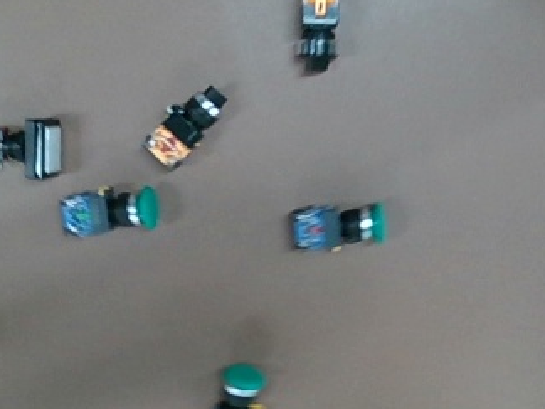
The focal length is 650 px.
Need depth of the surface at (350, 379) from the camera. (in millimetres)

615

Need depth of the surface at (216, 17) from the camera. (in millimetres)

558

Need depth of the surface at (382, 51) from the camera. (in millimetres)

561

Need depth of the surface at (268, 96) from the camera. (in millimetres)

569

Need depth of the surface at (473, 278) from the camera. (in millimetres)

596

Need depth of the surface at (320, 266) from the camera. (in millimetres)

595

